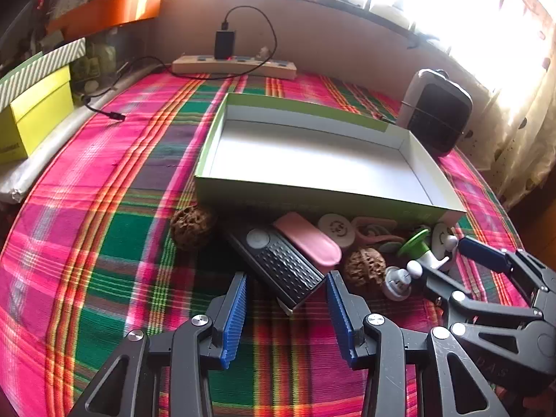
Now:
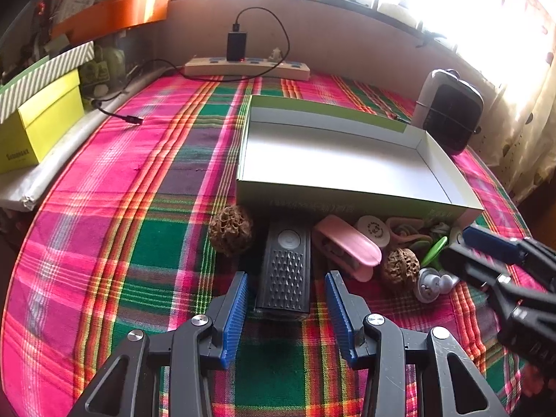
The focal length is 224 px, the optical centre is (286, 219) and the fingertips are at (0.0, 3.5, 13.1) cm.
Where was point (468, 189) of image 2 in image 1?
[450, 190]
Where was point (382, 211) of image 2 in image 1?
[353, 211]
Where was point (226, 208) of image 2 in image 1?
[191, 204]
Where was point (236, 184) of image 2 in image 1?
[196, 179]
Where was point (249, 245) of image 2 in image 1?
[208, 240]
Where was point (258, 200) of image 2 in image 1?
[218, 197]
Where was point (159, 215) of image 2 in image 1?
[129, 209]
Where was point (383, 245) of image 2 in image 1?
[345, 245]
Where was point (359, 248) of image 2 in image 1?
[317, 247]
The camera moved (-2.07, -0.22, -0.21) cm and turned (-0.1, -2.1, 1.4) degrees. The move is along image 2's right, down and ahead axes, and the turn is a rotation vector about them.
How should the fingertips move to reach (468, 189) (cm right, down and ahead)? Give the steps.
In image 1: (450, 190)
Lens distortion: too large to triangulate
Depth ≈ 18.4 cm
Right of the camera ≈ 20.0 cm
Down from the camera ≈ -3.3 cm
From the fingertips = (right, down, depth) − fingertips = (20.0, -3.3, 18.4) − (0.0, 3.5, 13.1) = (20.0, -6.8, 5.3) cm
Is that point where the fingertips would close? no
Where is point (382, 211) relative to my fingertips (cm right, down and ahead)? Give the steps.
In image 1: (353, 211)
Lens distortion: too large to triangulate
Depth ≈ 15.1 cm
Right of the camera ≈ 6.9 cm
Down from the camera ≈ -0.6 cm
From the fingertips = (right, down, depth) − fingertips = (6.9, -0.6, 15.1) − (0.0, 3.5, 13.1) = (6.9, -4.1, 2.0) cm
Is that point where the fingertips would close? no
